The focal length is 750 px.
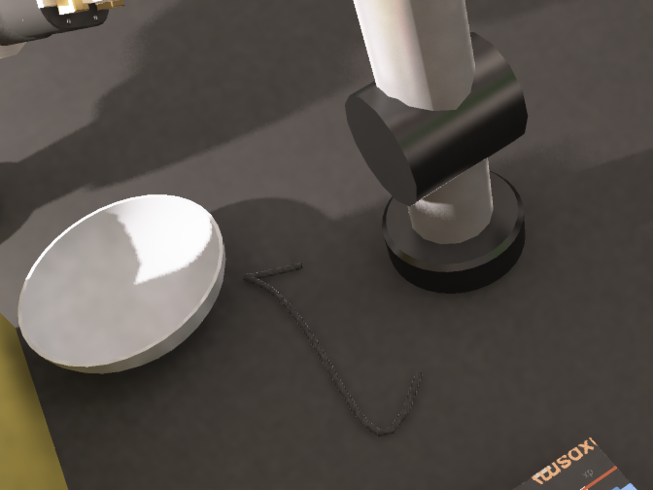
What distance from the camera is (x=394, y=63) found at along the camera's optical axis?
0.442 metres

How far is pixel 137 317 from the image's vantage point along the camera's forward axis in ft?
2.049

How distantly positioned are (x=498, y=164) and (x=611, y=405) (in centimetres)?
24.1

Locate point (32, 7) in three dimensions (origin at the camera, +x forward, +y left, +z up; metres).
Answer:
(0.598, 0.229, 0.186)

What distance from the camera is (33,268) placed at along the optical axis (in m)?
0.625

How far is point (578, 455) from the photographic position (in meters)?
0.429

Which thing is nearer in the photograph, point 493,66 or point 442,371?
point 493,66

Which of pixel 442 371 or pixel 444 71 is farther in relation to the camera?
pixel 442 371

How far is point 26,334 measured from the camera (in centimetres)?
57.9

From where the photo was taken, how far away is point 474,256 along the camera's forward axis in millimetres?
541

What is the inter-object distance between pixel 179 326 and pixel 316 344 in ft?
0.331

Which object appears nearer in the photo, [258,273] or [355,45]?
[258,273]

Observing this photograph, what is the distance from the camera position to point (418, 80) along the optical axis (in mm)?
446

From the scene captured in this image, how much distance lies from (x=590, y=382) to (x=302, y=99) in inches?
16.35

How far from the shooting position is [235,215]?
0.681 meters

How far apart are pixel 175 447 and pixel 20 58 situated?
2.039 feet

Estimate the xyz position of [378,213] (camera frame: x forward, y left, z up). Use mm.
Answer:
(640, -45, 27)
